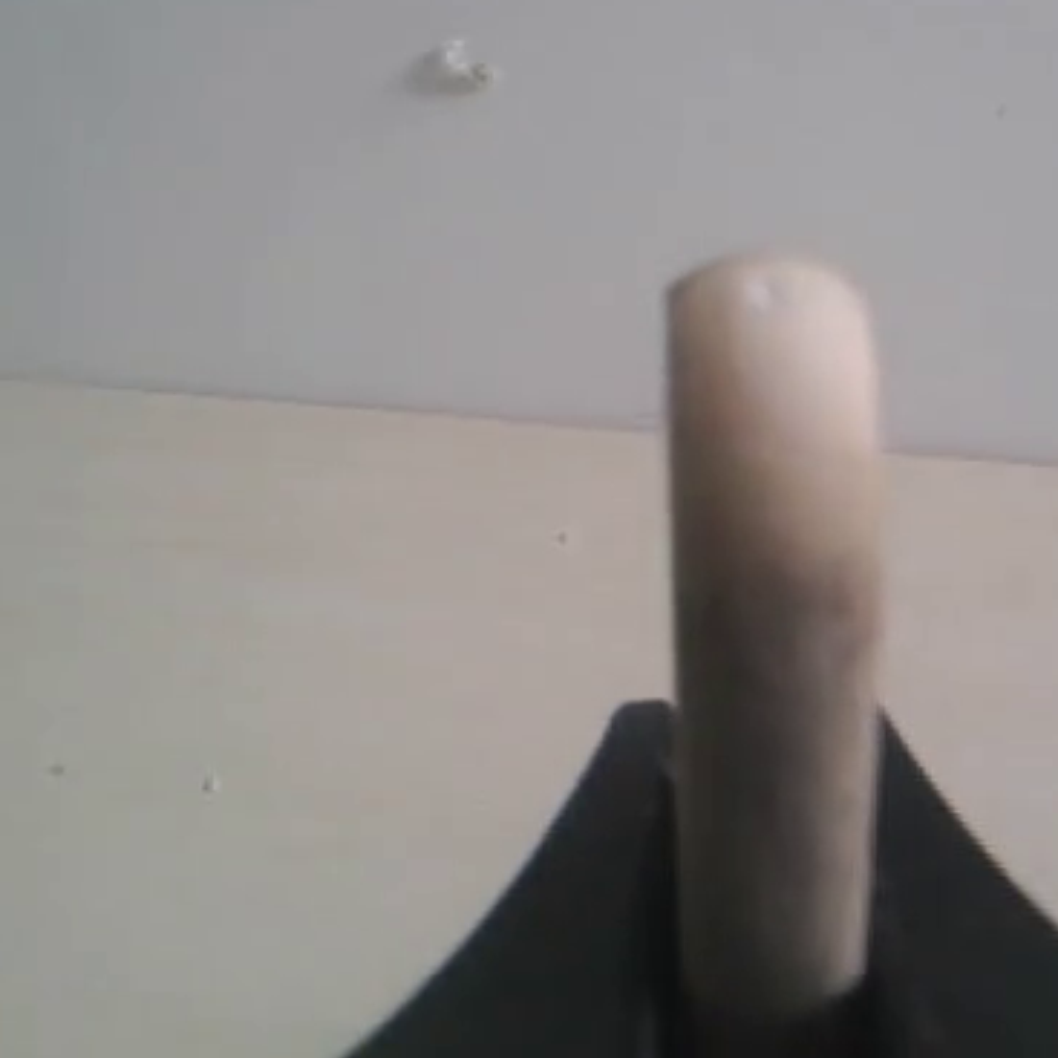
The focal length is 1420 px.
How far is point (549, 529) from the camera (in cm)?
45.3
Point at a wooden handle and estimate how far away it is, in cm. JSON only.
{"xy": [771, 367], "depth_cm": 7.1}
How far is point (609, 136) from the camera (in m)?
0.46
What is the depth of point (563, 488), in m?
0.48
